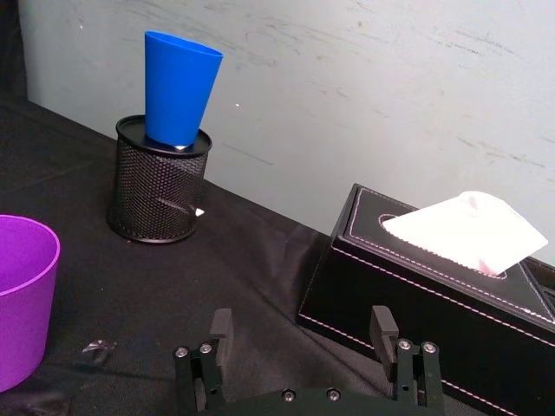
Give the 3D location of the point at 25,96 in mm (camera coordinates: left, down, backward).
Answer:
(592, -264, -797)

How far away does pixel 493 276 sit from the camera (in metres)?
0.281

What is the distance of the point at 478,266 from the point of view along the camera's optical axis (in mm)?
282

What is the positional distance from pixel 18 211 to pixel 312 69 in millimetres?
504

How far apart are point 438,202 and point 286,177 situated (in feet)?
0.977

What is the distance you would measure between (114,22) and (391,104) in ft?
1.969

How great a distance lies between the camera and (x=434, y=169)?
61.3 cm

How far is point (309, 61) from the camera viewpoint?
2.023 feet

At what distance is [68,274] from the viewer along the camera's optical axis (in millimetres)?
263

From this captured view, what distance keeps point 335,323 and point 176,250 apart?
161 mm

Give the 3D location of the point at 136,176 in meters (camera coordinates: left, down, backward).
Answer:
(0.120, -0.028, -0.291)

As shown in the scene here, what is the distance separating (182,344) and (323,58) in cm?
53.7

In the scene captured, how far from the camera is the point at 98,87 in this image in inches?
31.39

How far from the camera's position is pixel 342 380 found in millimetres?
260

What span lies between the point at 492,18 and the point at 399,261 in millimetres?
471

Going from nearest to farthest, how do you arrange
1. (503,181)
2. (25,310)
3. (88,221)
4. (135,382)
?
(25,310) < (135,382) < (88,221) < (503,181)

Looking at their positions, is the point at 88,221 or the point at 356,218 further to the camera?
the point at 88,221

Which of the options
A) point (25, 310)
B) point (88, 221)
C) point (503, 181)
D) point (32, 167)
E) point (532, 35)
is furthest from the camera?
point (503, 181)

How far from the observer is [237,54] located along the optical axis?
2.154 ft

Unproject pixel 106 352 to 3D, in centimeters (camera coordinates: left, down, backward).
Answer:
(11.1, 9.3, -22.0)

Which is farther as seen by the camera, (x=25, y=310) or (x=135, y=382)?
(x=135, y=382)

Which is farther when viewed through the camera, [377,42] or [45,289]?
[377,42]

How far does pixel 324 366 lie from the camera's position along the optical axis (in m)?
0.265
